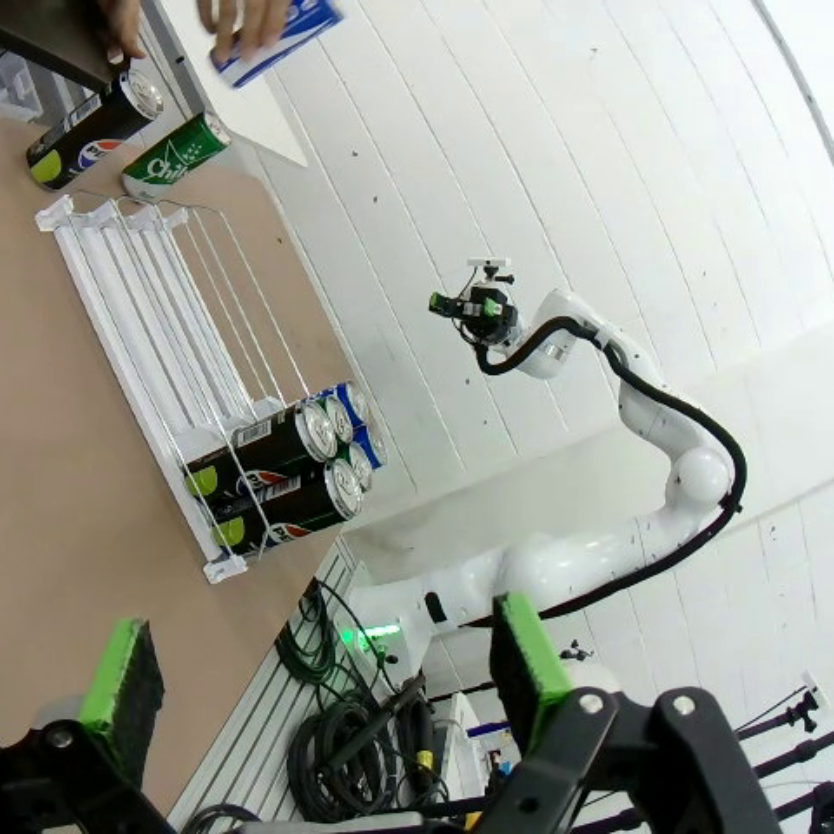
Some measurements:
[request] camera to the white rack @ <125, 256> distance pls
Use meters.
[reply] Approx. 0.612 meters
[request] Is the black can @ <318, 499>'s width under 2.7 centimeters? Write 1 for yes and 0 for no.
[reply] 0
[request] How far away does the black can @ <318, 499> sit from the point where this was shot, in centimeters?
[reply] Approx. 52.9 centimeters
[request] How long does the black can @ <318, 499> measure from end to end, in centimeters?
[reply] Approx. 14.2 centimeters
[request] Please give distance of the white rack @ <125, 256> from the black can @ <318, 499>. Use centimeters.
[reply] Approx. 32.4 centimeters
